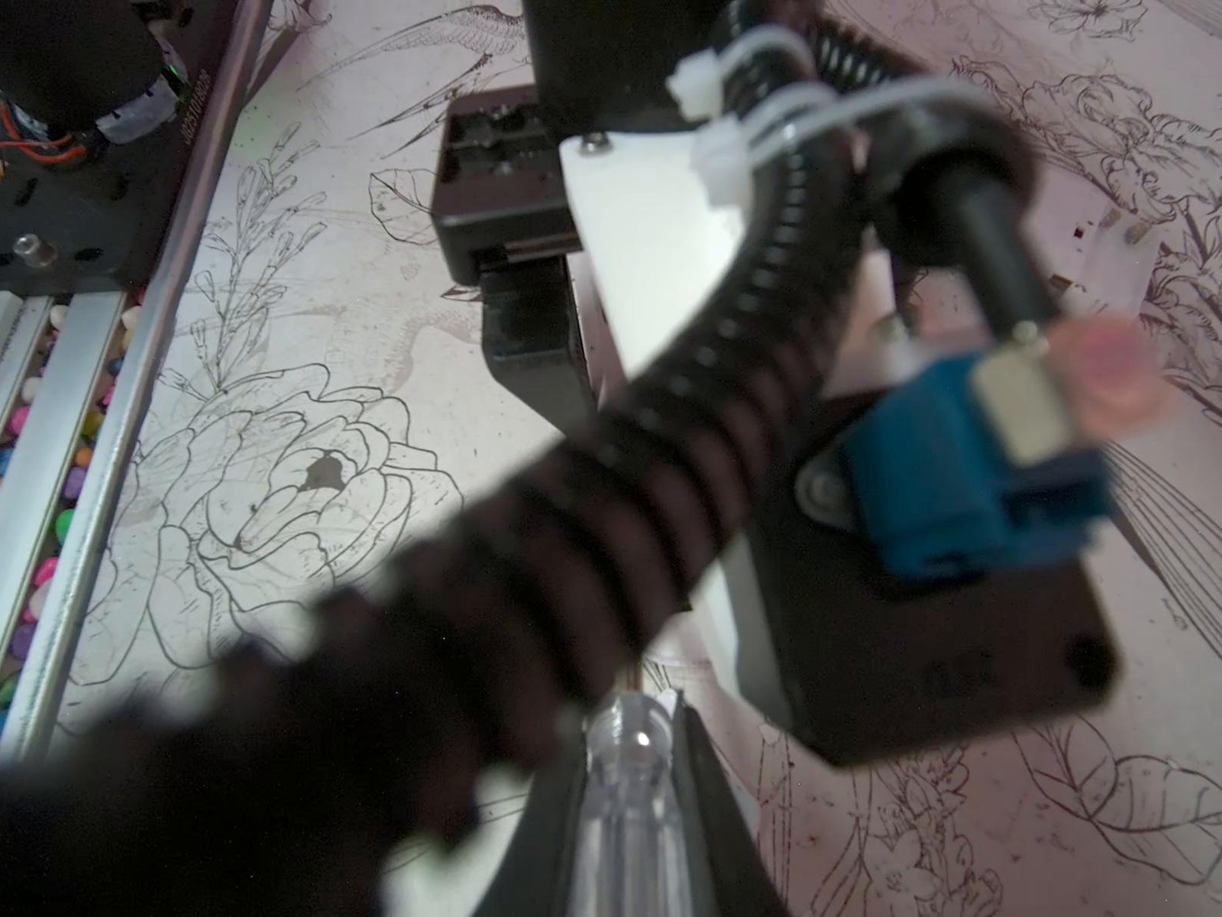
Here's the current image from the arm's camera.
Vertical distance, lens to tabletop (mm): 175
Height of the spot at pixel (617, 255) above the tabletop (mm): 112
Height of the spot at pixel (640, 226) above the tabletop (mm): 112
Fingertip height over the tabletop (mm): 68
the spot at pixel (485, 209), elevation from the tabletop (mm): 104
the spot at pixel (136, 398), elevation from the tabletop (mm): 0
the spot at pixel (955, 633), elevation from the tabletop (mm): 126
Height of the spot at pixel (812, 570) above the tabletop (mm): 127
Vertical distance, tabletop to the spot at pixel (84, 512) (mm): 0
